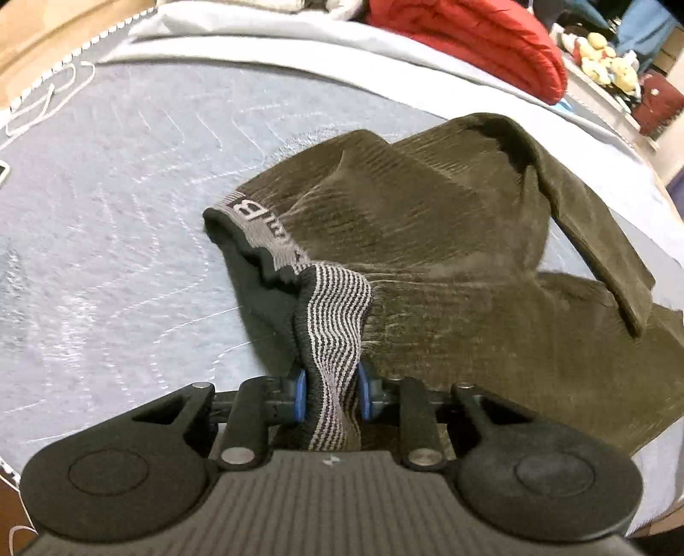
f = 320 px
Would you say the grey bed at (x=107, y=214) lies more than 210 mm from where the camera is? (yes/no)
yes
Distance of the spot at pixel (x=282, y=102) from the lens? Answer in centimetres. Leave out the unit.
43.0
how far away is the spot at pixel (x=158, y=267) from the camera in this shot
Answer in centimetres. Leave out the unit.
29.0
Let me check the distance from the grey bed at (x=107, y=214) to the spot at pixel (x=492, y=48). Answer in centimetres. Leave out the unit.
85.9
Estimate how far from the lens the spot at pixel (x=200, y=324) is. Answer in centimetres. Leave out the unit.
27.6
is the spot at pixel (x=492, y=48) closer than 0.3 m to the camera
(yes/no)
no
